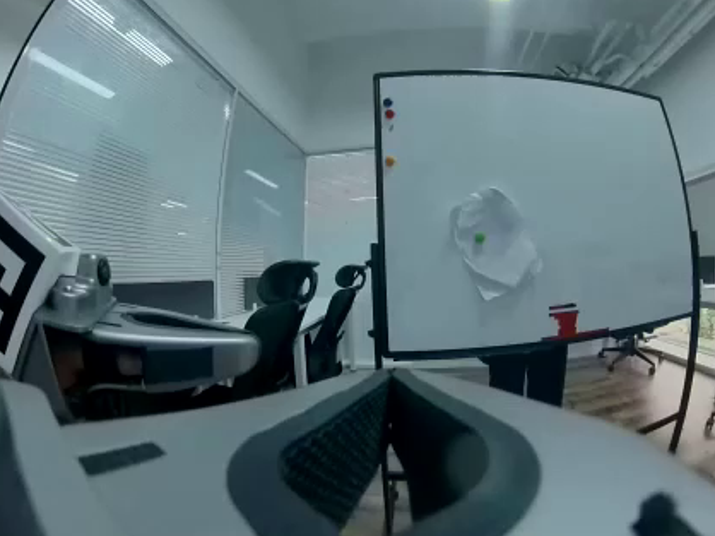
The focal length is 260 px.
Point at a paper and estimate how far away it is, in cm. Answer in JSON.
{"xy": [491, 233], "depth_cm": 70.6}
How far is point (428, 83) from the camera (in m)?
0.761
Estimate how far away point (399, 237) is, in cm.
72.6
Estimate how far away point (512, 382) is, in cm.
120.7
